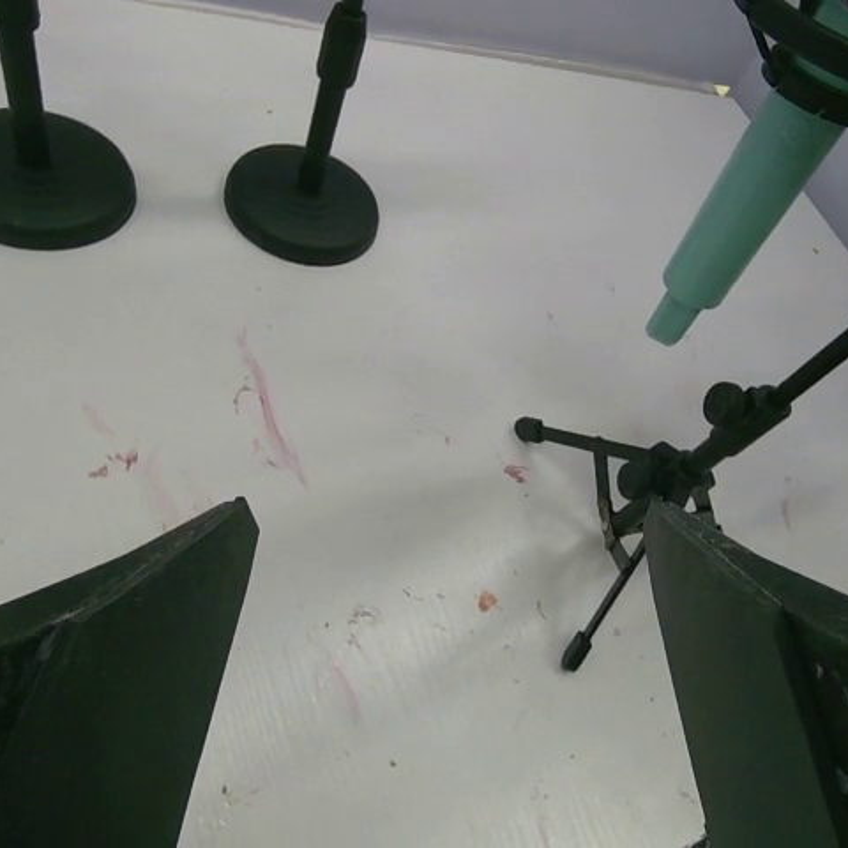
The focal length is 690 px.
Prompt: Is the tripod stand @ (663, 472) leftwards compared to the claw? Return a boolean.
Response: false

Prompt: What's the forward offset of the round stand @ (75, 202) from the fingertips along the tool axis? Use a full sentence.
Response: Depth-wise, along the approach, the round stand @ (75, 202) lies in front of the fingers by 11.6 inches.

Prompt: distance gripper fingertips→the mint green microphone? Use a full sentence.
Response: The Euclidean distance from the gripper fingertips to the mint green microphone is 8.3 inches.

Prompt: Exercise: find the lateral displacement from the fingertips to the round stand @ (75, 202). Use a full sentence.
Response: To be in line with the round stand @ (75, 202), the fingertips should slide 9.4 inches left.

